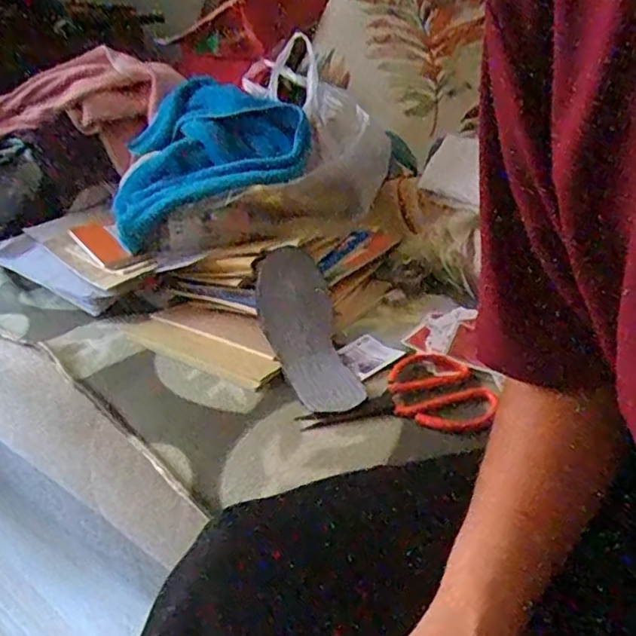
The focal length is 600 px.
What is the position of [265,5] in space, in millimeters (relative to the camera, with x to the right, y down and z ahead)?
(-91, -544, 1049)

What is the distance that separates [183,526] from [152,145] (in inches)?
20.79

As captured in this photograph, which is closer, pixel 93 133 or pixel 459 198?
pixel 459 198

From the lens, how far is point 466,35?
0.873 meters

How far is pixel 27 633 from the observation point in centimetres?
81.0

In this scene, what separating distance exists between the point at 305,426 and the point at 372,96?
0.566 metres

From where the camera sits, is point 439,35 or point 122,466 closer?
point 122,466

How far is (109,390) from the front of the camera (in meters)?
0.576

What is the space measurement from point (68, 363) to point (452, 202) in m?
0.488

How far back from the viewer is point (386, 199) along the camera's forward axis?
80.2 cm

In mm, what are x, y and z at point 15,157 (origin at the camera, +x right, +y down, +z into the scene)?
(-430, -229, 856)

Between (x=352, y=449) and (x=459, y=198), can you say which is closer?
(x=352, y=449)

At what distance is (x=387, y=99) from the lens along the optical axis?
0.873 m

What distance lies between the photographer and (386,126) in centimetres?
84.9

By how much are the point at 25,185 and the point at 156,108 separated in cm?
23.6

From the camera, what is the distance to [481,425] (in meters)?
0.506

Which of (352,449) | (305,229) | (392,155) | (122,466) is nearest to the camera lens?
(352,449)

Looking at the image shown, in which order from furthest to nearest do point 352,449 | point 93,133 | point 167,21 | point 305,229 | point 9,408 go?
point 167,21, point 93,133, point 305,229, point 9,408, point 352,449

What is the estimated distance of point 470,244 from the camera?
0.718 m

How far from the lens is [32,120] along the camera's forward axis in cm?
85.5

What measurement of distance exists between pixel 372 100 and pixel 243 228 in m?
0.323

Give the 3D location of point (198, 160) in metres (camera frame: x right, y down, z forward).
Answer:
(-0.155, -0.204, 0.780)

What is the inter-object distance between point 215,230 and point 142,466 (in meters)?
0.297
